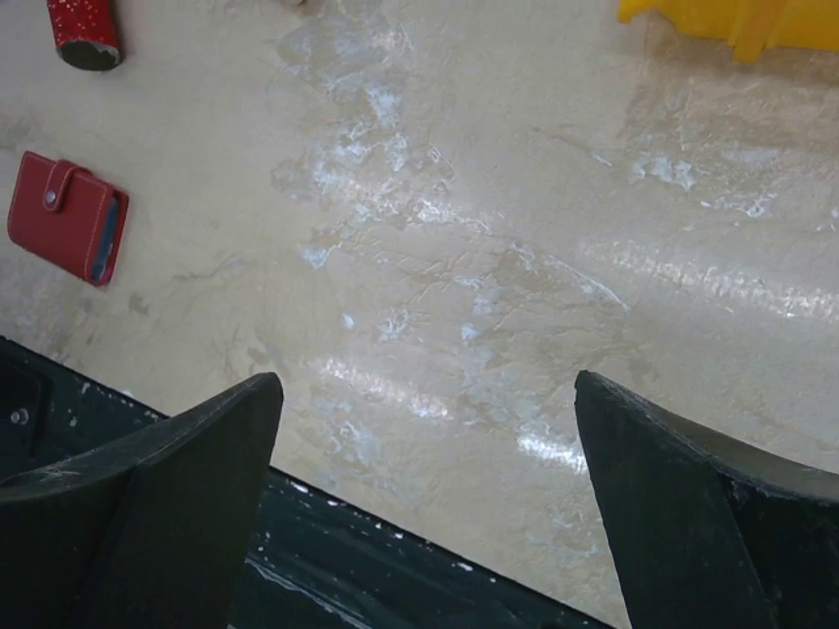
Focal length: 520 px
Give the lateral move that would center the gripper on the card holder at [66, 216].
(A) left by 27.2 cm
(B) right by 27.2 cm
(A)

I need the approach-axis distance from the fingertips to the card holder at [66, 216].
(A) 14.7 cm
(B) 22.3 cm
(B)

